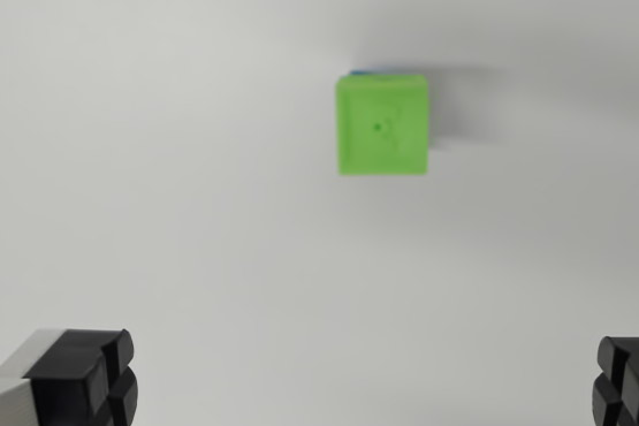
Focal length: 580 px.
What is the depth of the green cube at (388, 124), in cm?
34.2
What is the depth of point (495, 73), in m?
0.436
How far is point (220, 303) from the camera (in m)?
0.495
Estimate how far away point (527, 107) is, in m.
0.442
